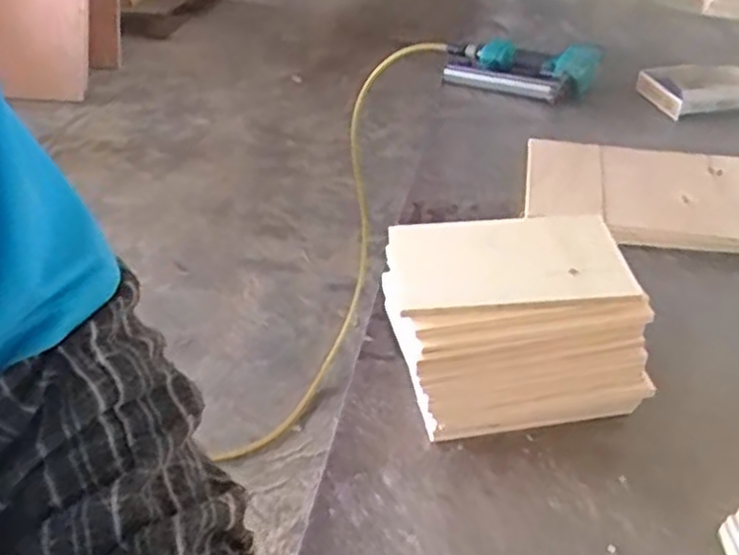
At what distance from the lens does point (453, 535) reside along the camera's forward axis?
576 mm

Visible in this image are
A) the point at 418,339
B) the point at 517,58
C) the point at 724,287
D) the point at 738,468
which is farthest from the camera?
the point at 517,58

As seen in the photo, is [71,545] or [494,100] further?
[494,100]

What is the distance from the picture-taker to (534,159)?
103.3 centimetres

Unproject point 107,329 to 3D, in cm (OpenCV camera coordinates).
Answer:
(-11.3, 2.2, 32.3)

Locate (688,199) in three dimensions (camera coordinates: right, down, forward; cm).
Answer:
(39.6, -9.6, 93.0)

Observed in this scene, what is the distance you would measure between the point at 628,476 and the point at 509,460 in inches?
3.80

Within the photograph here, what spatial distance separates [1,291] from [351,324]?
1607 mm

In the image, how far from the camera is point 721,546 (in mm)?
560

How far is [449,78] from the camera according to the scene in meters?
1.289

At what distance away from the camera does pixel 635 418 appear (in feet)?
2.135

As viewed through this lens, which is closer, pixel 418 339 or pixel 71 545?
pixel 71 545

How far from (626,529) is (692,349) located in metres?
0.226

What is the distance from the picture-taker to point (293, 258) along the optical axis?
6.986ft

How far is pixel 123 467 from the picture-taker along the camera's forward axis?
30.2 centimetres

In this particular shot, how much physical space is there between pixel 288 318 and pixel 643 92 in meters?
1.094

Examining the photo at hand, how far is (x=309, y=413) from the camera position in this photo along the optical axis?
1776 millimetres

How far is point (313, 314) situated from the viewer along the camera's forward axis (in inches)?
78.15

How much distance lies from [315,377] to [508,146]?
90.4 centimetres

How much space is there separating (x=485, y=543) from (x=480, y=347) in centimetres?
15.0

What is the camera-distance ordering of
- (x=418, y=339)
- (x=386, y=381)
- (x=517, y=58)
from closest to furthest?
(x=418, y=339) → (x=386, y=381) → (x=517, y=58)

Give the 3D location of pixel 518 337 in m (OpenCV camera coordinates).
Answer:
(0.112, 0.045, 0.562)
